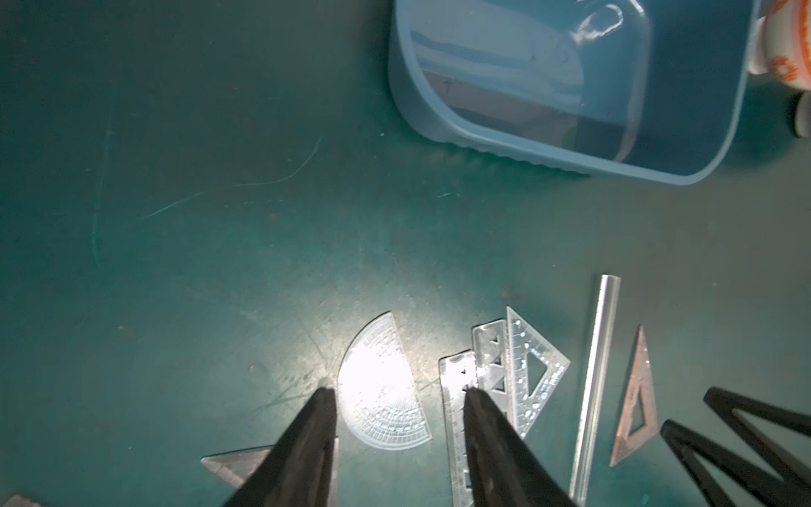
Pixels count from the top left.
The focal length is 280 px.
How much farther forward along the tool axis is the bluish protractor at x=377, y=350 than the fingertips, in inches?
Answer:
3.5
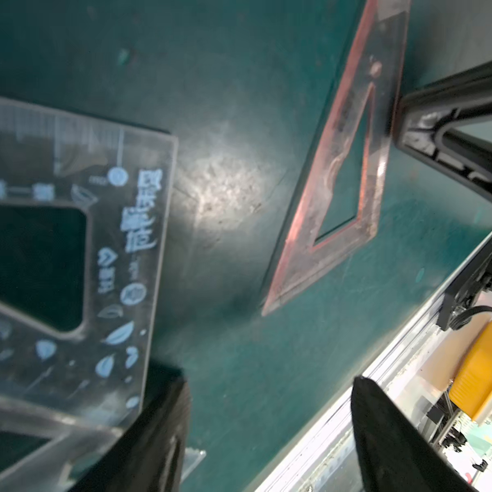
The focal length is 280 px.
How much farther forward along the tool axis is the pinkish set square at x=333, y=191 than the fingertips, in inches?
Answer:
1.4
